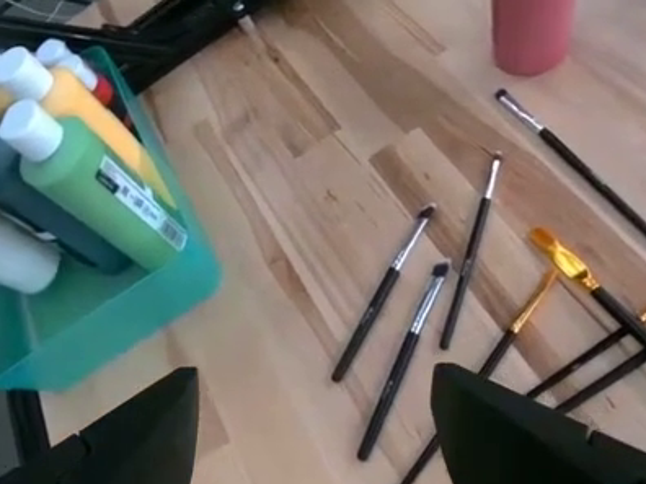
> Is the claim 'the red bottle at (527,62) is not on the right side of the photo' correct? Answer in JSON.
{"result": "no"}
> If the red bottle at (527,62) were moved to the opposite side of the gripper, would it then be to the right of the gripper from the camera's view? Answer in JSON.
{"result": "no"}
